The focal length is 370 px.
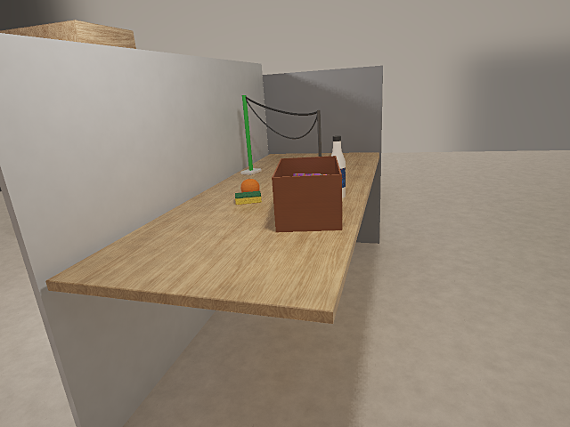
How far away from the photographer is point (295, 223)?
43.86 inches

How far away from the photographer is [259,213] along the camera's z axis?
1306 millimetres

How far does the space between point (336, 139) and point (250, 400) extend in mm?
976

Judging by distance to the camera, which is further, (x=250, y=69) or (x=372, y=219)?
(x=372, y=219)

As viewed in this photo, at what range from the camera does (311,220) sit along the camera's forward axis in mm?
1107

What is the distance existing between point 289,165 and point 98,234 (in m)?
0.667

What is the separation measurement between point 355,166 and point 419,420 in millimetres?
1179

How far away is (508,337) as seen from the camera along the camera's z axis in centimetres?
152.3

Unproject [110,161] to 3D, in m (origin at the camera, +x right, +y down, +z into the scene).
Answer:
(-0.532, -0.159, 1.141)

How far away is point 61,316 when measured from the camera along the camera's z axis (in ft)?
3.238

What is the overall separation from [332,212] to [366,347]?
72.3 cm

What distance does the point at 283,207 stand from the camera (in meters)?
1.101

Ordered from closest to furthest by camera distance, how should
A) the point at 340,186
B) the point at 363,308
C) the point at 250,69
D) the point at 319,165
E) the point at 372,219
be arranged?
the point at 340,186, the point at 319,165, the point at 363,308, the point at 250,69, the point at 372,219

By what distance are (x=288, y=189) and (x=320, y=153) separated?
2.224 feet

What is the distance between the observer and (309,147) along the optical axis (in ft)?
7.903

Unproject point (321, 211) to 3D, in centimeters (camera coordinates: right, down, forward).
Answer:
(10.8, -0.7, 109.5)

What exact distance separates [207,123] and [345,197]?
73.8cm

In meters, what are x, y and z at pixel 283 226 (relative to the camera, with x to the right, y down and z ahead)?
(-0.004, 0.039, 1.120)

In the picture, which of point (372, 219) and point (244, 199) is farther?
point (372, 219)

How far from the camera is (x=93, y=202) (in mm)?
1082

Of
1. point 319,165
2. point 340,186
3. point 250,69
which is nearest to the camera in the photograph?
point 340,186

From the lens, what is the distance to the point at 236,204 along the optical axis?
1425 mm
